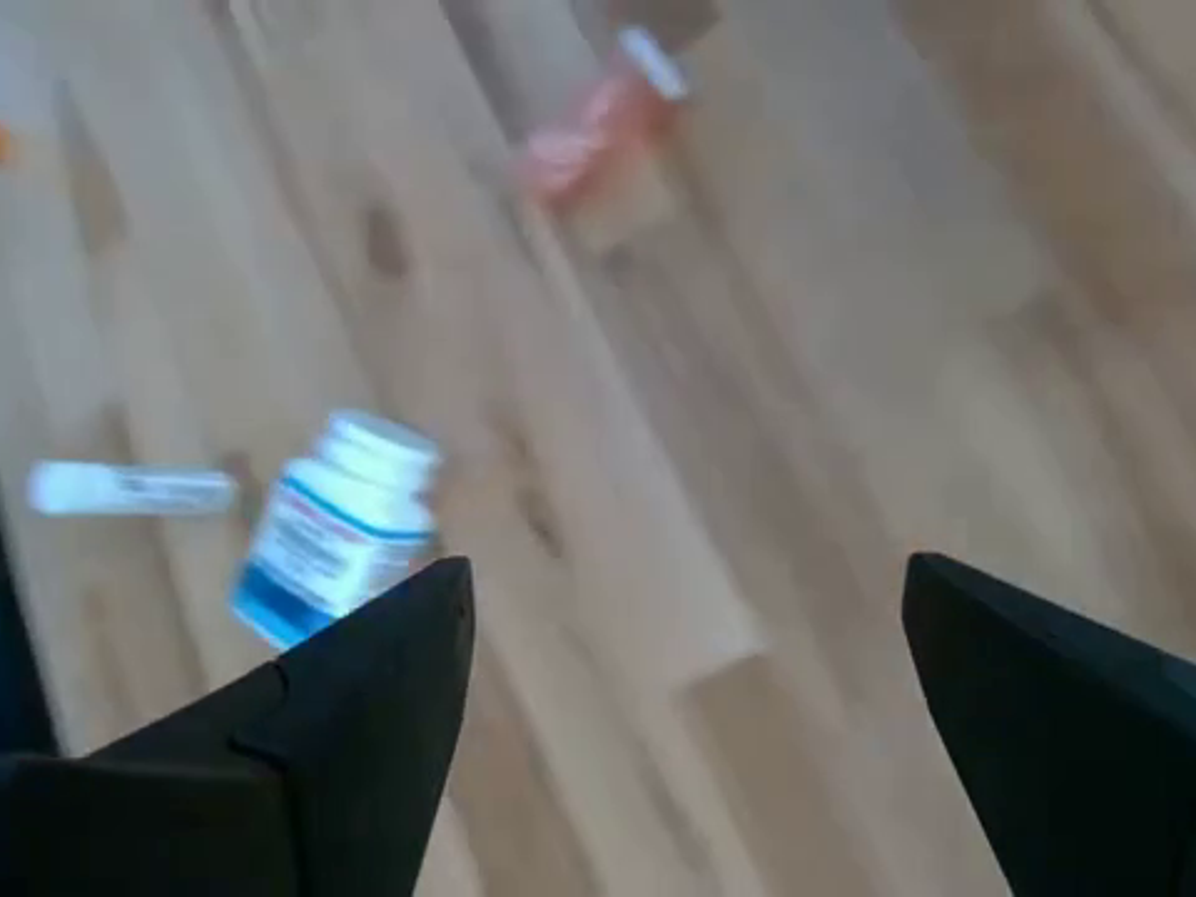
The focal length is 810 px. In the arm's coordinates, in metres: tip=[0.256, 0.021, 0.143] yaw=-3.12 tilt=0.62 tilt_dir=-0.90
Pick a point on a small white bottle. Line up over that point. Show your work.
Small white bottle: at (345, 534)
Going straight down, the gripper lands at: (859, 567)
Gap right in the image ≈ -0.163 m
Gap up in the image ≈ 0.011 m
Image right, in the arm's axes = (cos(yaw), sin(yaw)) = (cos(-3.12), sin(-3.12)) = (-1.000, -0.022)
Image up, in the arm's axes = (-sin(yaw), cos(yaw)) = (0.022, -1.000)
Move = gap right · image right + gap up · image up = -0.163 · (-1.000, -0.022) + 0.011 · (0.022, -1.000) = (0.163, -0.007) m
Target = tip + move = (0.256, 0.021) + (0.163, -0.007) = (0.419, 0.014) m
Distance to move = √(0.163² + (-0.007)²) = 0.163 m
Lined up to begin with (within 0.02 m)? 0.163 ≥ 0.02, so no
